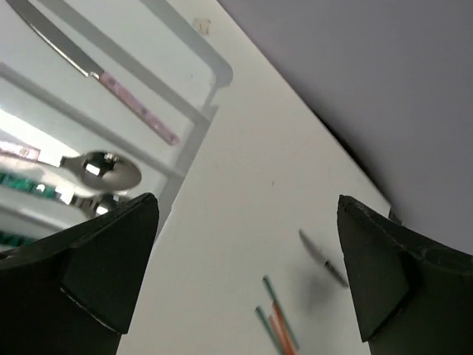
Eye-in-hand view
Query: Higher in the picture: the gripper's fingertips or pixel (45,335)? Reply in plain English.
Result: In the picture, the gripper's fingertips appear higher than pixel (45,335).
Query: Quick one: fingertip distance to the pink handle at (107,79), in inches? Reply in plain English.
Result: 10.7 in in a straight line.
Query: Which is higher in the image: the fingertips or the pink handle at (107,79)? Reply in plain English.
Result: The pink handle at (107,79) is higher in the image.
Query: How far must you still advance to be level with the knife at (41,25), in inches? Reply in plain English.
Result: Something like 8.2 in.
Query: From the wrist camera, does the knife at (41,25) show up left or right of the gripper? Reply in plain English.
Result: The answer is left.
